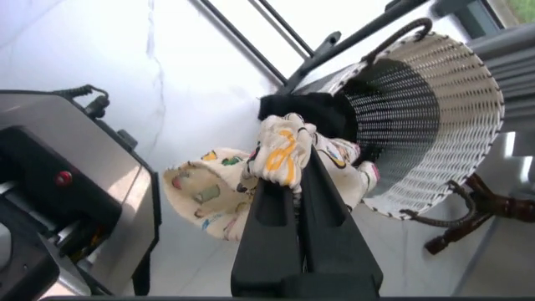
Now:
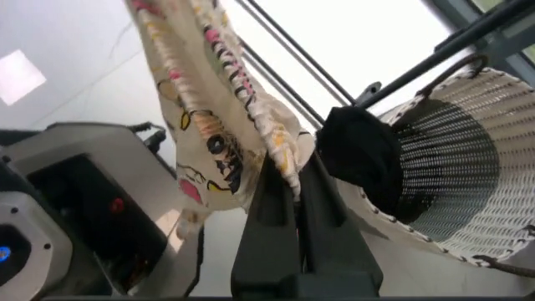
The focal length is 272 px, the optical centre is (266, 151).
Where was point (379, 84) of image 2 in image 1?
[338, 34]
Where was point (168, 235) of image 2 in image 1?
[123, 200]
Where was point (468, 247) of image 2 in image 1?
[399, 200]
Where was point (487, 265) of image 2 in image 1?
[409, 218]
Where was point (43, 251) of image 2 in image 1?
out of view
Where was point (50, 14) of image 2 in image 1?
out of view
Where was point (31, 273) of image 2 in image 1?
out of view
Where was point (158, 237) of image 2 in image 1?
[112, 206]
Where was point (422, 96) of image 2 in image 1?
[365, 63]
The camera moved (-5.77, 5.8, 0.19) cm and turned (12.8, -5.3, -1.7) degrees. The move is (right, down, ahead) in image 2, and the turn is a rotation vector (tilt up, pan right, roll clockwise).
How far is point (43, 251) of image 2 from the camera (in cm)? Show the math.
Same point in image 1: out of view, so can't triangulate
Depth by eye: about 33.2 cm
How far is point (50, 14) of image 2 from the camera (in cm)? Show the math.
Same point in image 1: out of view, so can't triangulate
Depth by eye: about 83.5 cm
